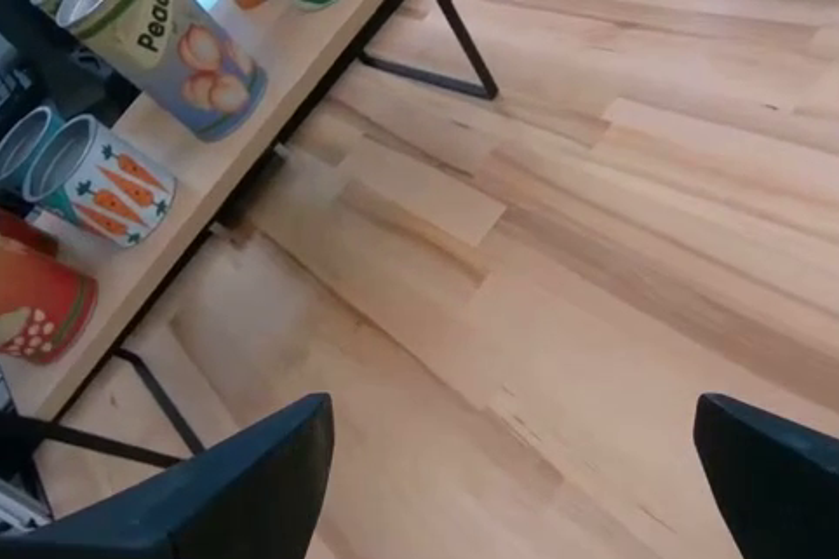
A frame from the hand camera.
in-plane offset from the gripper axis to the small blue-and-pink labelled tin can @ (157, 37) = 193 millimetres to the left / 94 millimetres up.
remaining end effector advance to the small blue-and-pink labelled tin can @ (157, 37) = 266 millimetres.
